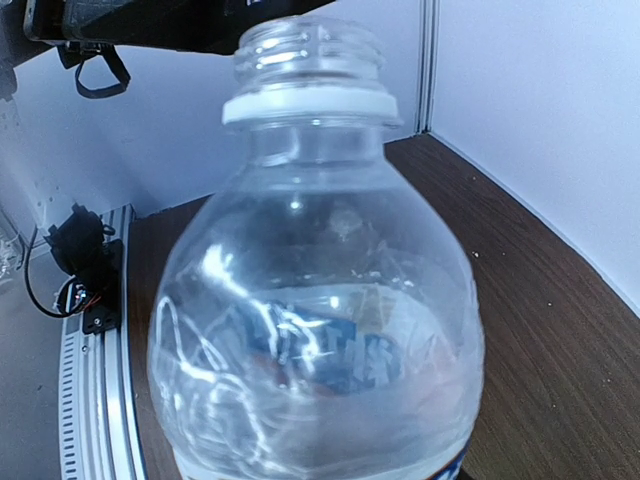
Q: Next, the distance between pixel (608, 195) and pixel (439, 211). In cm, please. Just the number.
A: 29.9
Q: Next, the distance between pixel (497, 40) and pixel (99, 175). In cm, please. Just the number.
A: 81.5
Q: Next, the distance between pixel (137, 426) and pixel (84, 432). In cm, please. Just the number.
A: 8.3
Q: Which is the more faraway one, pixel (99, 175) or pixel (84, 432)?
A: pixel (99, 175)
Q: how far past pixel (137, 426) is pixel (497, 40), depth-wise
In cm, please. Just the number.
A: 18.1
